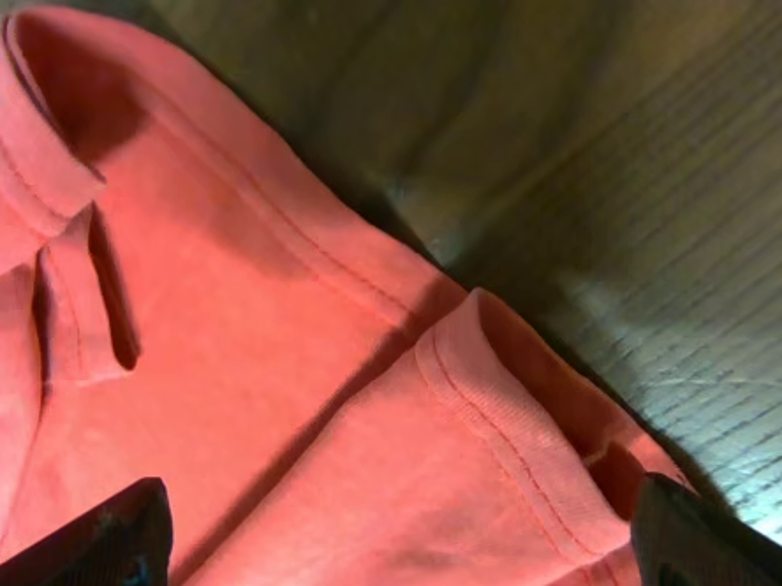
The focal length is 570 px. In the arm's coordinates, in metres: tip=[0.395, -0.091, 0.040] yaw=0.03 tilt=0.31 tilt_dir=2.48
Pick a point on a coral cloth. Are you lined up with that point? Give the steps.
Coral cloth: at (154, 317)
Spot straight below the gripper: (438, 430)
Error right in the picture ≈ -0.083 m
Error up in the picture ≈ 0.019 m
Picture right, in the arm's axes = (cos(yaw), sin(yaw)) = (cos(0.03), sin(0.03)) = (1.000, 0.030)
Picture up, in the arm's axes = (-sin(yaw), cos(yaw)) = (-0.030, 1.000)
Move = error right * picture right + error up * picture up = -0.083 * (1.000, 0.030) + 0.019 * (-0.030, 1.000) = (-0.084, 0.017) m
New position = tip + move = (0.395, -0.091) + (-0.084, 0.017) = (0.311, -0.074) m
Length of the move = sqrt((-0.084)^2 + 0.017^2) = 0.086 m
Lined up (within 0.02 m)? 0.086 >= 0.02, so no
